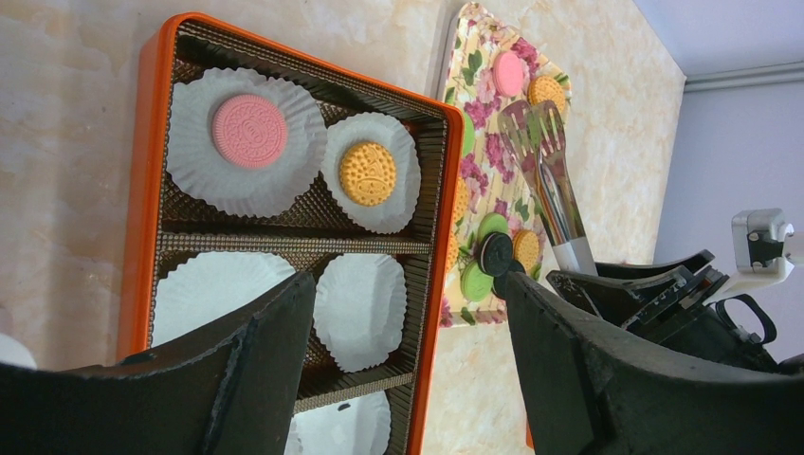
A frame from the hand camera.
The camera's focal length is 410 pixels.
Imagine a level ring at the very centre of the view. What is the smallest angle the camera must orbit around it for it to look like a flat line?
Approx. 48°.
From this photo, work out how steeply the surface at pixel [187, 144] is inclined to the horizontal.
Approx. 7°.
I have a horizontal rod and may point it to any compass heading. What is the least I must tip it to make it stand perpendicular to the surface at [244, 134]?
Approx. 88°.
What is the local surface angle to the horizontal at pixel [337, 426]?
Approx. 1°.
